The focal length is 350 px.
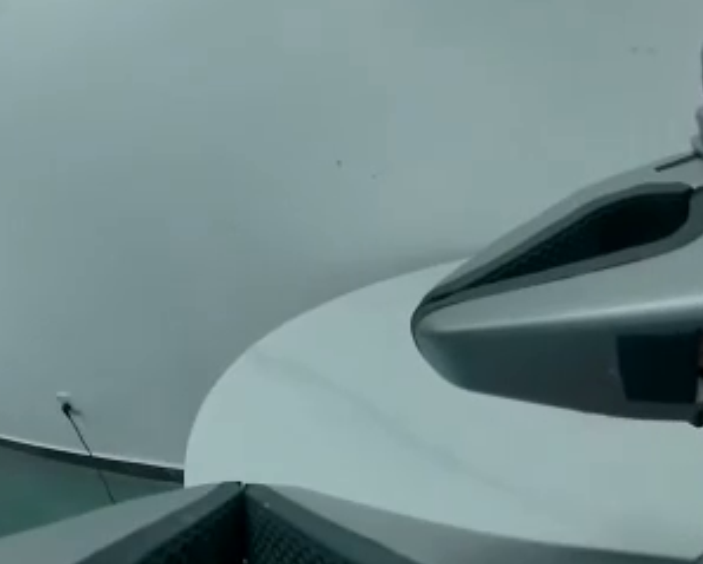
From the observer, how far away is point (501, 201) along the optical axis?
66.0 centimetres

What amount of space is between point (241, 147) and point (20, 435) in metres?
1.966

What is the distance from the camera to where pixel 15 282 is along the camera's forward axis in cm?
86.4

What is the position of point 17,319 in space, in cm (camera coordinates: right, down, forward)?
(-120.4, 12.3, 93.1)

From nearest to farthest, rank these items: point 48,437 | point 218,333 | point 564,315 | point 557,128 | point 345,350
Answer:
1. point 564,315
2. point 345,350
3. point 557,128
4. point 218,333
5. point 48,437

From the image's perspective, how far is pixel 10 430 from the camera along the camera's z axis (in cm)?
127.1

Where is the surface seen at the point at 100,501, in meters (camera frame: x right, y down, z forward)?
(-1.005, 0.939, 1.080)

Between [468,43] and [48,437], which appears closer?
[468,43]

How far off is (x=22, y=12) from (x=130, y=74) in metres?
0.428

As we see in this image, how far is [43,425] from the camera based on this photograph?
1166 mm

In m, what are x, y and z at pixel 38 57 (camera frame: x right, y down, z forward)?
(-0.732, -0.602, 0.596)

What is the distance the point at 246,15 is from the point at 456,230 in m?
0.561

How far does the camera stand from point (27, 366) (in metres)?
1.025

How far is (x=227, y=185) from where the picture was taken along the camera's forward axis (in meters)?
0.704

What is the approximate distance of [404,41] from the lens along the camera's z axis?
0.583m

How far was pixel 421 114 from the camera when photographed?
0.627 metres

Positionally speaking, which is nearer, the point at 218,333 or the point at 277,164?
the point at 277,164

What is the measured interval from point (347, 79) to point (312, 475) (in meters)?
0.626

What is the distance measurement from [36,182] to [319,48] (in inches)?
32.63

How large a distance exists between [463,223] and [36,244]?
1.145 metres

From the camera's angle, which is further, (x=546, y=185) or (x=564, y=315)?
(x=546, y=185)

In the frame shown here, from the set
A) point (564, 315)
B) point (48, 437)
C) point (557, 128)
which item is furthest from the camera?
point (48, 437)

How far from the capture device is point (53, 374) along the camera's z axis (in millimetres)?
1012
